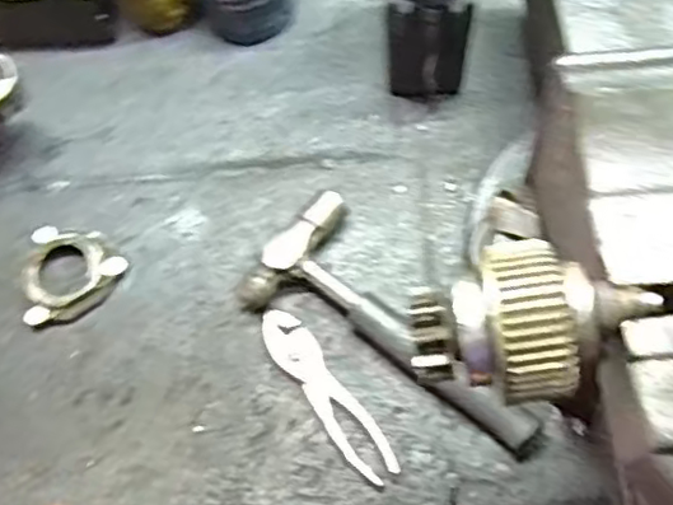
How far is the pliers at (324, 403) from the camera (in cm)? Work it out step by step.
Edge pixels: (262, 315), (384, 483)
Actual size parallel to the image plane ≈ 15.4 cm
Size in the image = √((384 - 262)² + (483 - 315)²) = 208 px
Focal length ≈ 740 px
Distance from the camera = focal length · actual size / size in the image = 740 · 15.4 / 208 = 54.8 cm
